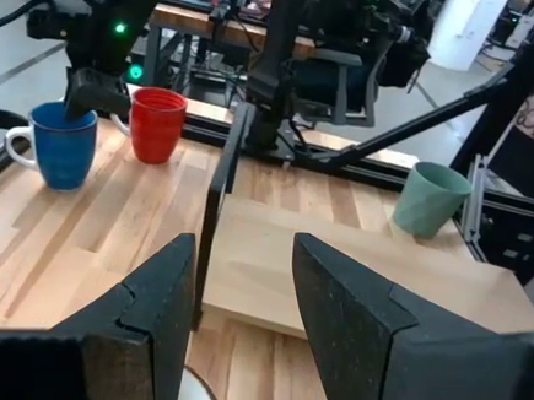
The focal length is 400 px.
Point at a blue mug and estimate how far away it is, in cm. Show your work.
Pixel: (61, 138)
Edge pixels: (9, 131), (94, 156)
Apparent size = √((94 − 9)² + (156 − 131)²) = 89 px
Physical size ≈ 11.2 cm
Distance = focal length × physical size / apparent size = 400 × 11.2 / 89 = 50.3 cm
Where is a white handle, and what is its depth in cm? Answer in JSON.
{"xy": [21, 131], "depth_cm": 51.9}
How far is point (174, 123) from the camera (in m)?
0.62
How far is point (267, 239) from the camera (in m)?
0.49
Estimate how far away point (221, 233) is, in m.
0.49
